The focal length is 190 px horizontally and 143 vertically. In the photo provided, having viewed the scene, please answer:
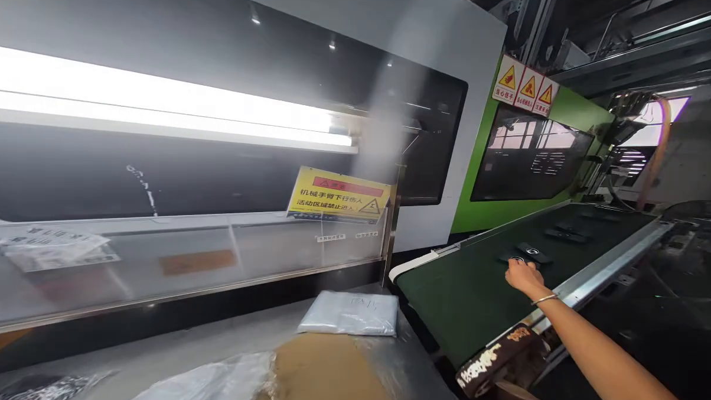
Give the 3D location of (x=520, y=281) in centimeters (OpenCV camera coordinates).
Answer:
(35.4, 23.9, 32.6)

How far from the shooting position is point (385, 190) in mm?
661

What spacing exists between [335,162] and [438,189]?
0.458 m

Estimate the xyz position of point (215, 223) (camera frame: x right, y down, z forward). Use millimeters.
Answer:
(-356, 84, 624)

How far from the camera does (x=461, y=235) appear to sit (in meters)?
0.876

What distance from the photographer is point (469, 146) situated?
0.682 metres

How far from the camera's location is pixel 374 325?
0.613m

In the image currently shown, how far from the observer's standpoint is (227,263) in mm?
684

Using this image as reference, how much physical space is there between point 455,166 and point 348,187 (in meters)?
0.454

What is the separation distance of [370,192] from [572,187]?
1632mm

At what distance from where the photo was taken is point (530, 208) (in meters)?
0.881

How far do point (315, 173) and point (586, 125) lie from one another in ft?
5.234

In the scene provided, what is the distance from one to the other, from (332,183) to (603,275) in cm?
87.3

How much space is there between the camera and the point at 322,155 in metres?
0.865

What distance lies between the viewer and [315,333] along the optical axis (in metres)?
0.660

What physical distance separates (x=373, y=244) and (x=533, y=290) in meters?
0.550

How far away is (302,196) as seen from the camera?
24.27 inches

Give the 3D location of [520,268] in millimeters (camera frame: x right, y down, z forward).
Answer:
(380, 216, 350)
